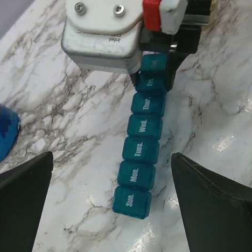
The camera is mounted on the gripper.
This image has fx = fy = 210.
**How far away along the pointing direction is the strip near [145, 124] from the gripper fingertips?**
8.3 cm

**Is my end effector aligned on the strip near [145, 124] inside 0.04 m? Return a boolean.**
False

